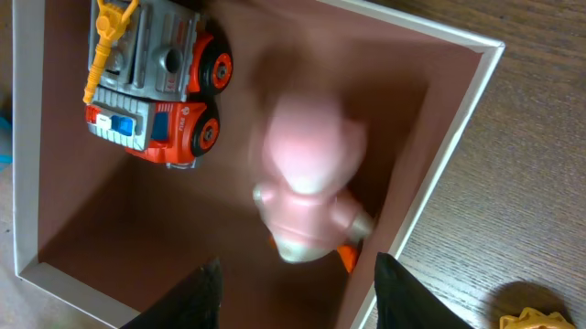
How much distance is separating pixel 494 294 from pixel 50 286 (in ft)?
0.93

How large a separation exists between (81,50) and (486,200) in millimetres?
255

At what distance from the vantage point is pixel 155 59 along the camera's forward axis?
147 millimetres

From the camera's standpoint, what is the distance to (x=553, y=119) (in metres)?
0.17

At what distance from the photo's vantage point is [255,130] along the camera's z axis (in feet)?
0.70

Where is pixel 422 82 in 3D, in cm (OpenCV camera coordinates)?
(8.0, -4.9, 17.9)

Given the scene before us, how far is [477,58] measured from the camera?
9.9 cm

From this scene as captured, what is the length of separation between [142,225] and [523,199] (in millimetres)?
280

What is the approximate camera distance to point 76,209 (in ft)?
0.66

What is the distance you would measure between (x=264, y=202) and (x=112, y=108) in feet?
0.32

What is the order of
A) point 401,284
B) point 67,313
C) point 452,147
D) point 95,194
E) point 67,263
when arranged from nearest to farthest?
point 401,284 < point 452,147 < point 67,263 < point 95,194 < point 67,313

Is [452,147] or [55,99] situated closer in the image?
[452,147]

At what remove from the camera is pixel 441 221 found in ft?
0.65

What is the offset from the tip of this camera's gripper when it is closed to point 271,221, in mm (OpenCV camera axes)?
(-11, 1, 86)

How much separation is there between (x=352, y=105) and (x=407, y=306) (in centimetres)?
14.3

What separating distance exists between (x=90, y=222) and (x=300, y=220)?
6.29 inches

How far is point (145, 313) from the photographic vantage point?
0.06 metres

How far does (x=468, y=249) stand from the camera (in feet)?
0.65

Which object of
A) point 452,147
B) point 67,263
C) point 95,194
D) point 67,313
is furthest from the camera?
point 67,313

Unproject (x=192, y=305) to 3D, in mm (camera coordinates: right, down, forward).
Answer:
(-23, 34, 70)

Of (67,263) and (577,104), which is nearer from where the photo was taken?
(577,104)

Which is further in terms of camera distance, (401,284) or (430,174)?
(430,174)

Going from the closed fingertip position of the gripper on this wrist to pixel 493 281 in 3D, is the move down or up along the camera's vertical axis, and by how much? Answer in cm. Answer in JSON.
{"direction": "down", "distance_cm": 4.5}

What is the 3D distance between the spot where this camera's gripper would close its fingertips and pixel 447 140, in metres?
0.07

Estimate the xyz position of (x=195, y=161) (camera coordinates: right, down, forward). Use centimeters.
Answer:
(-6.5, -0.1, 20.4)

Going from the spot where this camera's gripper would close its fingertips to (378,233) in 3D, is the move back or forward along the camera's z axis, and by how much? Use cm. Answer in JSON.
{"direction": "forward", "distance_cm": 6.4}

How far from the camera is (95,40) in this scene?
145 millimetres
